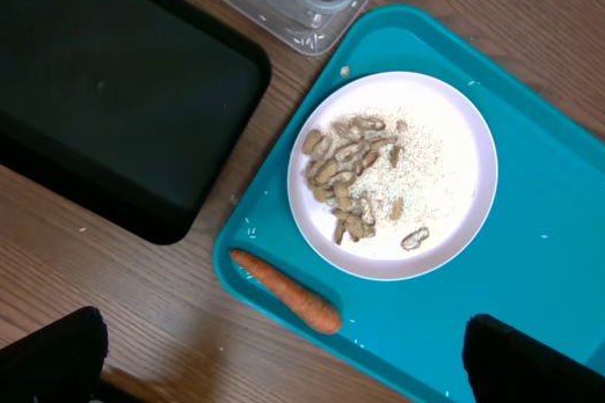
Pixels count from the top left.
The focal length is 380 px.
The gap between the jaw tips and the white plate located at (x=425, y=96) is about 0.293 metres.
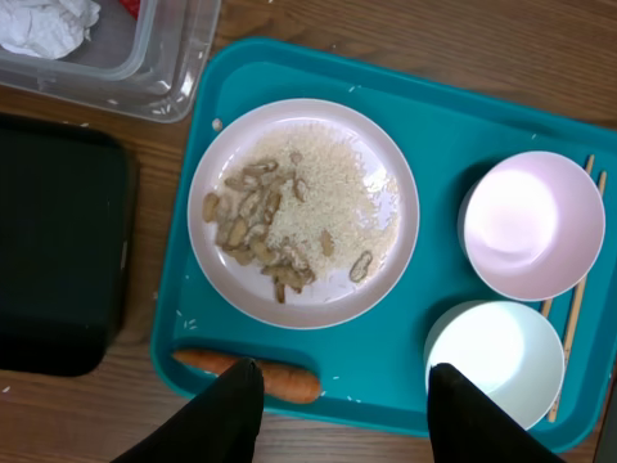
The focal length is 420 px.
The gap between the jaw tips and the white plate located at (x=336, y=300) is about 0.269 metres.
